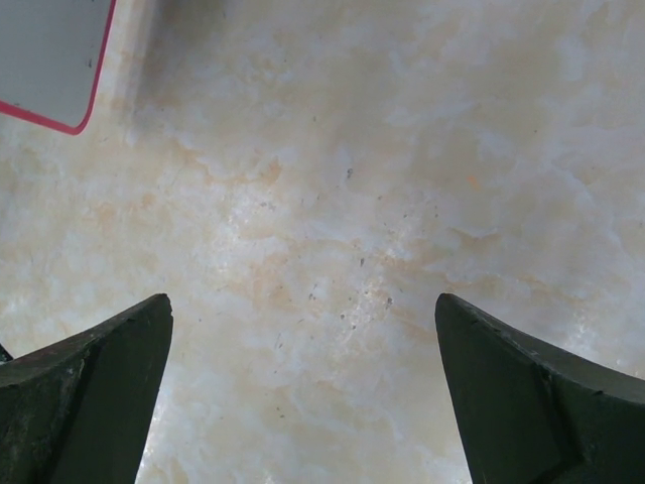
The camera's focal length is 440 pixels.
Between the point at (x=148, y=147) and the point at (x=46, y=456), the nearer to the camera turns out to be the point at (x=46, y=456).
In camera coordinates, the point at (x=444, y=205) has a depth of 255 millimeters.
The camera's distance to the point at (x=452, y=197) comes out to 254 millimeters.
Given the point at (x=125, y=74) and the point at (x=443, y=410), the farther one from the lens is the point at (x=125, y=74).
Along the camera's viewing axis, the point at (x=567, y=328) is 229 millimeters out.
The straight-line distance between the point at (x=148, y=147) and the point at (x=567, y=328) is 315 millimeters.
